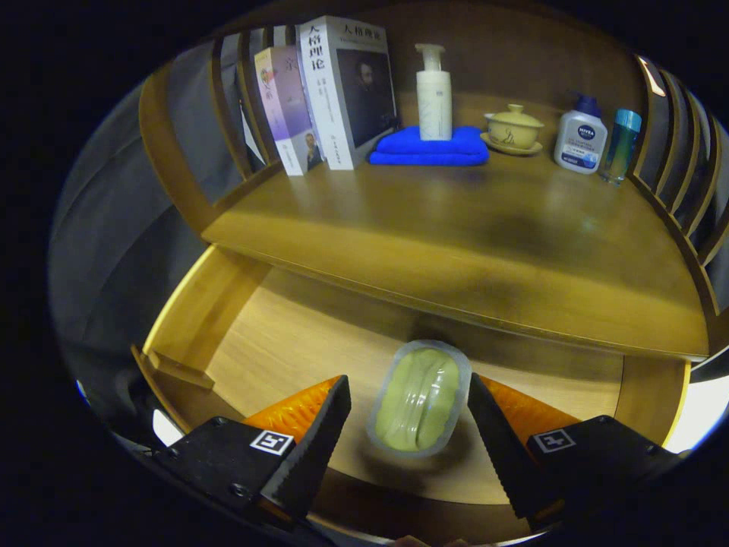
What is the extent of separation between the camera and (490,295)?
0.423 feet

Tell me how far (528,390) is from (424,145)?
32.0 cm

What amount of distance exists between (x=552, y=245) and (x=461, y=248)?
0.07m

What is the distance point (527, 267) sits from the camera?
0.441 feet

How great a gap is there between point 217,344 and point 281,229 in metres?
0.20

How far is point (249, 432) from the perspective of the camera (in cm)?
6.9

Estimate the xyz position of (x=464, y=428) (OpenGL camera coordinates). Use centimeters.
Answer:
(8.0, -15.6, -16.4)

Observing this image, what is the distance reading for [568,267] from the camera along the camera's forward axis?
126 mm

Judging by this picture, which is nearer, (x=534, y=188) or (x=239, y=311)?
(x=534, y=188)

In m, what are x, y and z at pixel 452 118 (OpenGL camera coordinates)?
(0.127, 0.295, -0.313)

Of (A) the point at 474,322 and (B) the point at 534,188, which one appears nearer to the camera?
(A) the point at 474,322

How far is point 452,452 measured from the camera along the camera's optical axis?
15.2 cm

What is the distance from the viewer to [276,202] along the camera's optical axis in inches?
10.42

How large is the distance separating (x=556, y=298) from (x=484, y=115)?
354 millimetres

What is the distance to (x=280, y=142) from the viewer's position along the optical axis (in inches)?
10.17

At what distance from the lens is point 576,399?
0.14 meters

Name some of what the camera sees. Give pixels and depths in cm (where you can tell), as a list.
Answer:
- countertop [452,228]: 17.4 cm
- folded blue cloth [430,148]: 24.4 cm
- drawer [278,334]: 27.3 cm
- white lotion bottle [580,140]: 17.0 cm
- yellow lidded cup [513,128]: 21.4 cm
- white pump bottle [433,95]

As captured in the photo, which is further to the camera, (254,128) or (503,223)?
(254,128)
